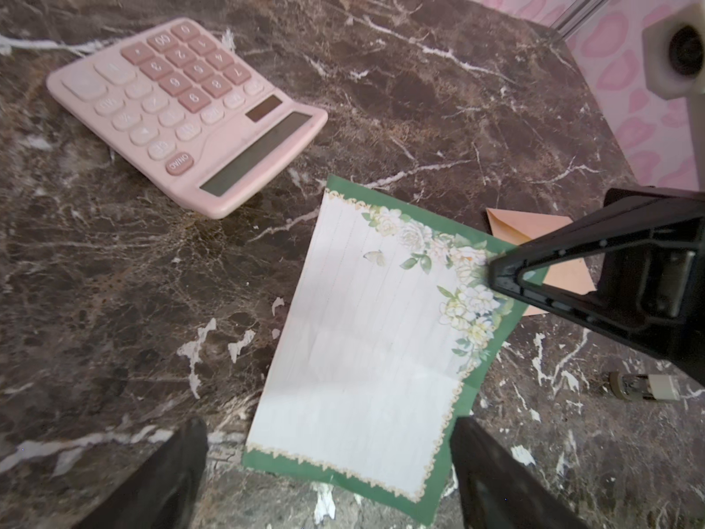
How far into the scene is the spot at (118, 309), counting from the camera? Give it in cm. 16.0 centimeters.
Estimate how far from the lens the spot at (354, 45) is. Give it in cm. 32.7 centimeters.
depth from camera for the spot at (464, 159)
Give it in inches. 14.0 inches.
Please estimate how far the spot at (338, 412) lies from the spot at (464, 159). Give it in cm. 29.8 centimeters.
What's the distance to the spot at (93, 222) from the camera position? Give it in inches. 6.5 inches.
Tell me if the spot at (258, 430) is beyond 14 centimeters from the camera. Yes.
